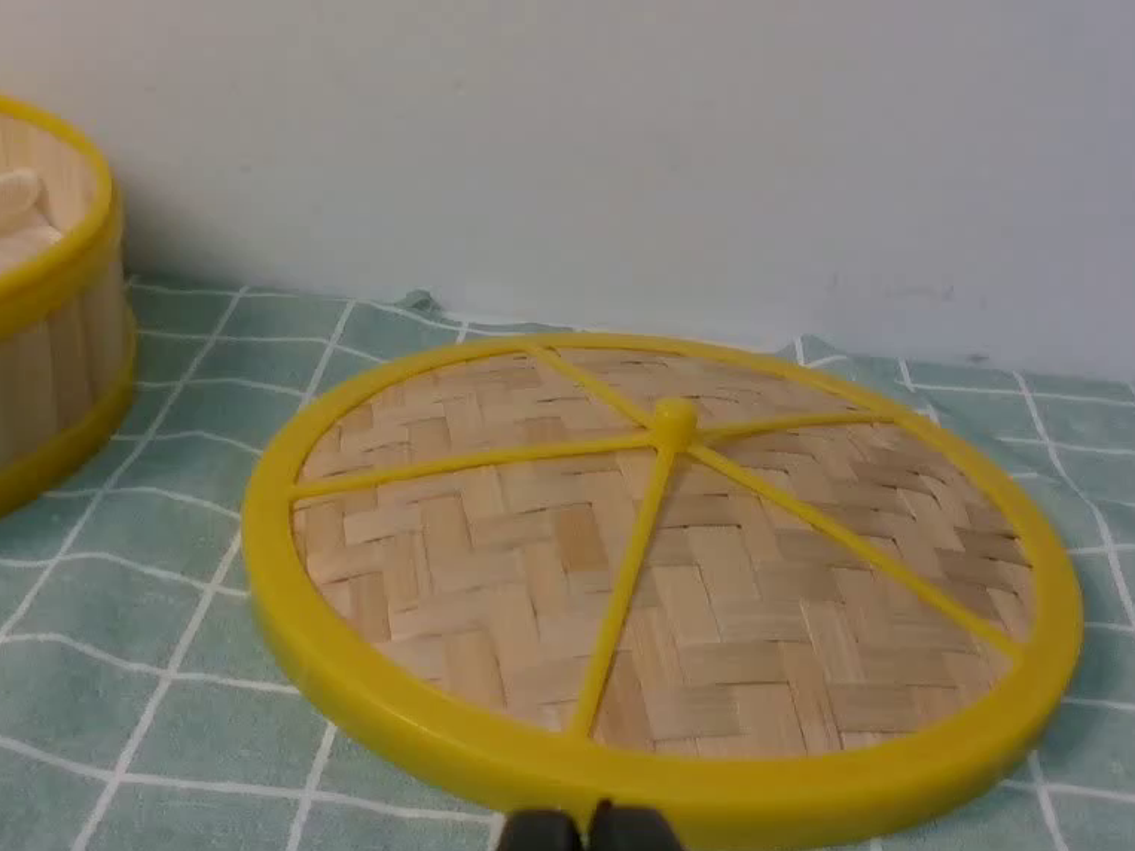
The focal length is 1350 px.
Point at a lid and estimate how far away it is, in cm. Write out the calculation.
Pixel: (662, 595)
Endpoints: (243, 504), (1073, 671)
Size in the image = sqrt((1073 - 243)^2 + (671 - 504)^2) = 847 px
Real size: about 24.7 cm
Distance from the camera = focal length * real size / size in the image = 1350 * 24.7 / 847 = 39.4 cm
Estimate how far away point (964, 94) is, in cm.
51.4
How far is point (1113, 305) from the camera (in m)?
0.557
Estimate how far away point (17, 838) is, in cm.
31.6
